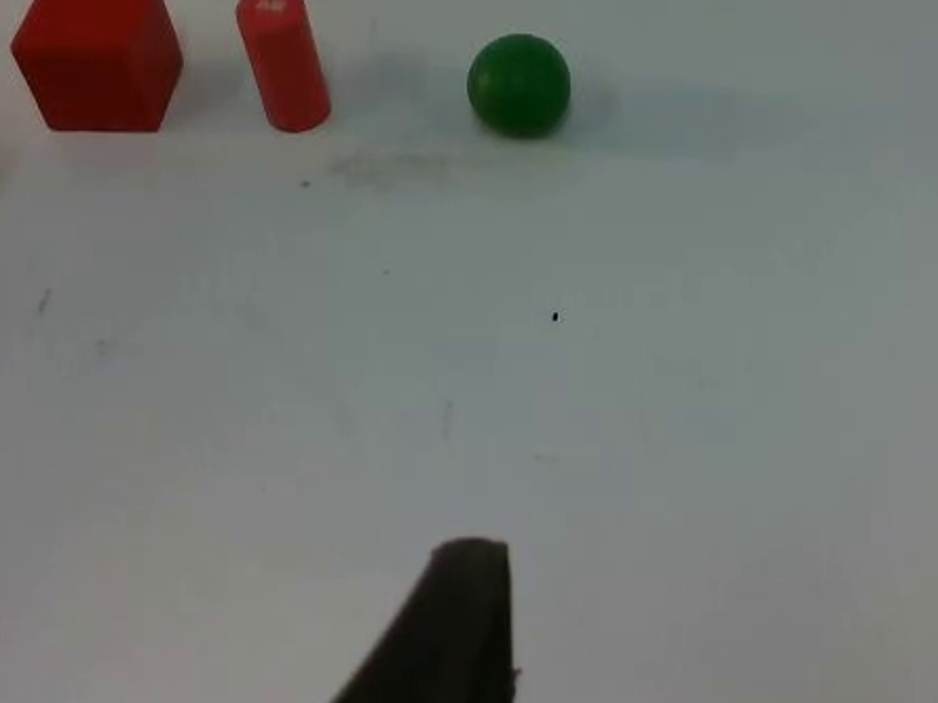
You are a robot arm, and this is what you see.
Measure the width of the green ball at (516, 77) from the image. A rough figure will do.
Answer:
4 cm
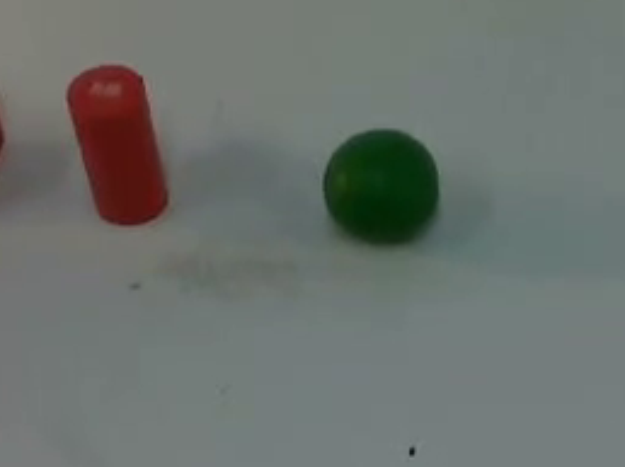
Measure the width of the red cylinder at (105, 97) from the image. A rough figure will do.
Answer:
3 cm
